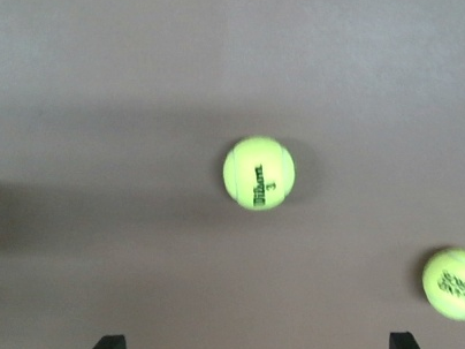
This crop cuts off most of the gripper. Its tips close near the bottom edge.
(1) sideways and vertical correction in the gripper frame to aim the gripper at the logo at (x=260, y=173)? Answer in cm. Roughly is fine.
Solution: 1 left / 4 up
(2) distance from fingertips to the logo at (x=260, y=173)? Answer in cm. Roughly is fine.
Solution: 25
